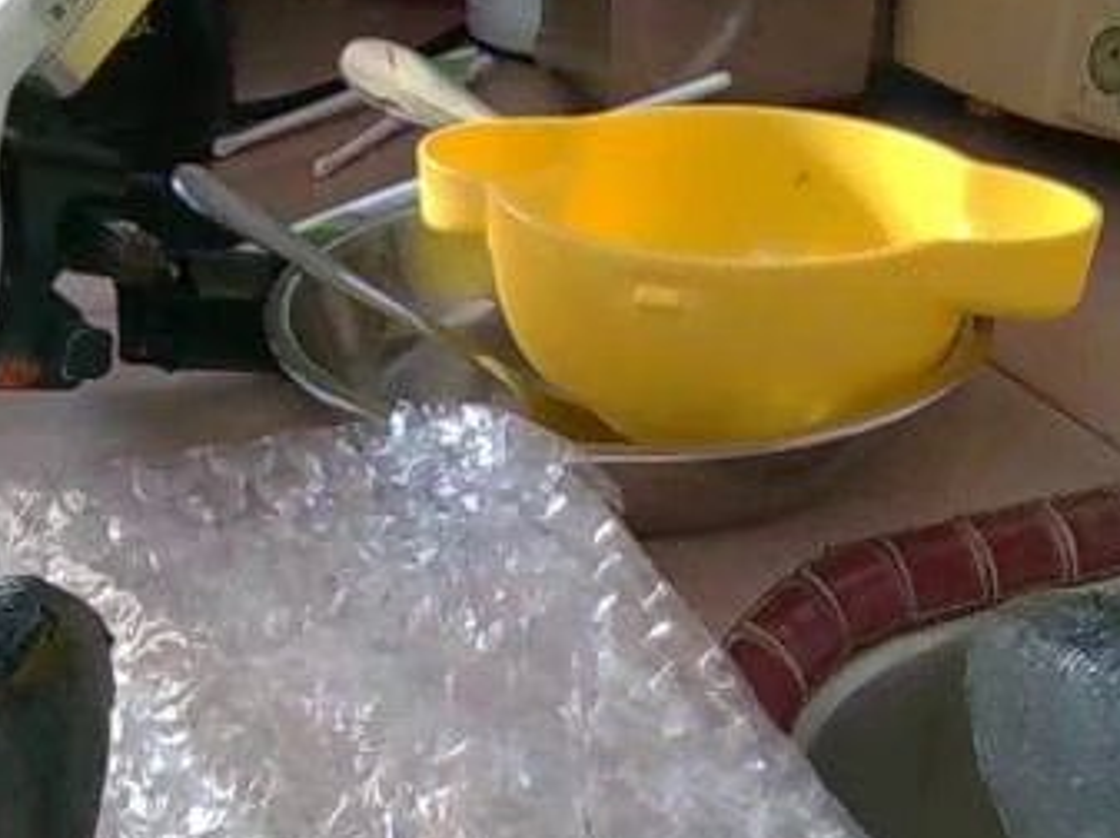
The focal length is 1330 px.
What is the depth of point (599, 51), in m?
0.50
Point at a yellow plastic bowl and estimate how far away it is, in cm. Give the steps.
Position in the image: (716, 271)
Edges: (497, 284), (1091, 257)
Apparent span = √((1091 - 497)² + (284 - 257)²) = 595 px
Physical span ≈ 11.9 cm
Distance = focal length · physical span / apparent span = 1330 · 11.9 / 595 = 26.6 cm
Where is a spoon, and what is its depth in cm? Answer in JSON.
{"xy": [353, 280], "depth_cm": 31.9}
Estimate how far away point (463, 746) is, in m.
0.17
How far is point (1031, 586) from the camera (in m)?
0.28
